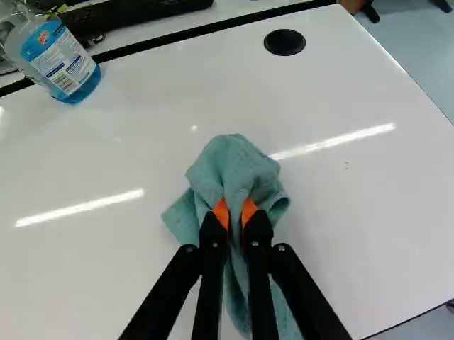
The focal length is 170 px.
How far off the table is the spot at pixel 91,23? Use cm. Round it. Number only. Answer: 3
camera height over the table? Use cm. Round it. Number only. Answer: 25
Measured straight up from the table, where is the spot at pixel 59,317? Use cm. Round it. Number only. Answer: 0
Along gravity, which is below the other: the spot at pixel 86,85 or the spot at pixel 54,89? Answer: spot at pixel 86,85
